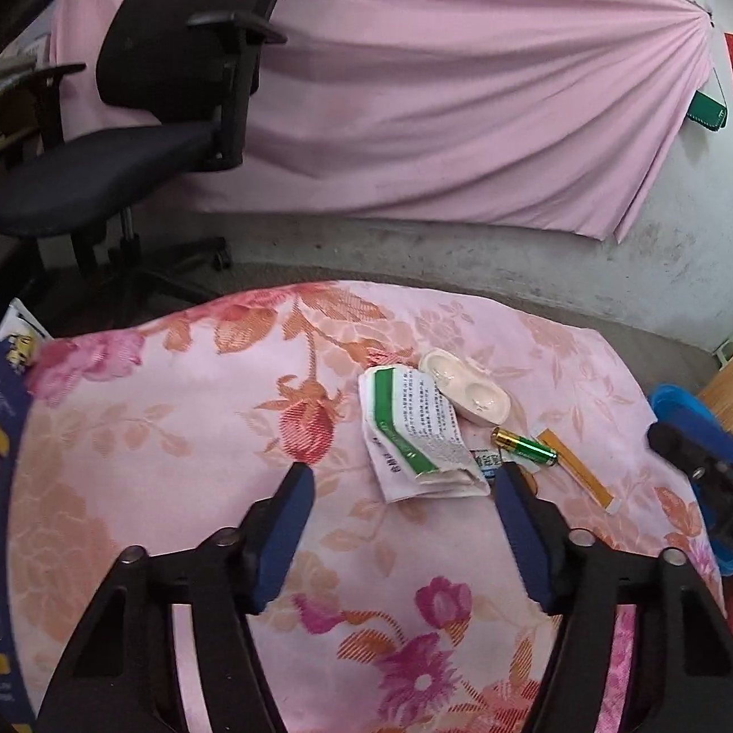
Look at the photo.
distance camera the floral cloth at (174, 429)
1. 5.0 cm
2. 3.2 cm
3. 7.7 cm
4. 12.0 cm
4.
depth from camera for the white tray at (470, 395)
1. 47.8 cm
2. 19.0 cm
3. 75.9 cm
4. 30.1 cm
2.
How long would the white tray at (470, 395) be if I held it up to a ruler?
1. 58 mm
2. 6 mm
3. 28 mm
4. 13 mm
1.
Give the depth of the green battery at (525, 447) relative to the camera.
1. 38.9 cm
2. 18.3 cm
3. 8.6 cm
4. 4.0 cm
2.
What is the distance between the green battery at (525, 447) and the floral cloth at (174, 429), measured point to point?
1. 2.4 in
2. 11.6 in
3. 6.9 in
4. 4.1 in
3.
